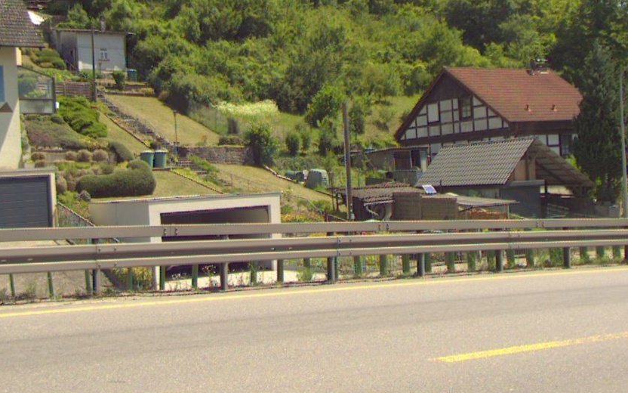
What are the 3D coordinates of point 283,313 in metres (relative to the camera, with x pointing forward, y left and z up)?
(8.25, 0.35, -1.23)

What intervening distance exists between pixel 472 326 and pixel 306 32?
6107 centimetres

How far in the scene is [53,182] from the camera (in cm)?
3138

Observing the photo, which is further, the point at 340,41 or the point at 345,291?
the point at 340,41

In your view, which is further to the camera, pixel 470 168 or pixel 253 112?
pixel 253 112

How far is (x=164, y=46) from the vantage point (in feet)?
197

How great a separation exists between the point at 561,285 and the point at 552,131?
136 feet

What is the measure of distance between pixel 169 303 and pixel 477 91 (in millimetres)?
42719

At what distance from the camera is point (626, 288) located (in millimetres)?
11632

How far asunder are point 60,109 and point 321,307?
3410cm

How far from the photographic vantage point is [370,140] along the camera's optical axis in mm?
51500

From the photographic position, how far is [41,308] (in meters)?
8.27

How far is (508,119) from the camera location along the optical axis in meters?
47.9

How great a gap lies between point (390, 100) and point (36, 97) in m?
40.4

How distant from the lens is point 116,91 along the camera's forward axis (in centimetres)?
5490

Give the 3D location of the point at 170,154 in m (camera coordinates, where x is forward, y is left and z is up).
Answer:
(42.36, 8.31, 2.32)

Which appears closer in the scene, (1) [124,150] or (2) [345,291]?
(2) [345,291]

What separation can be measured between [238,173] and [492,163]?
42.9ft

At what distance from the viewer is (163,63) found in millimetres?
57374

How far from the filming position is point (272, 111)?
183 ft

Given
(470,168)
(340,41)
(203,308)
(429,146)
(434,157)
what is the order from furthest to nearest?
(340,41) → (429,146) → (434,157) → (470,168) → (203,308)

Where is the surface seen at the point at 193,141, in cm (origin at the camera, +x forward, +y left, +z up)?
(4401, 725, 317)

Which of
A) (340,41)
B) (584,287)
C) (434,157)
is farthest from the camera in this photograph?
(340,41)
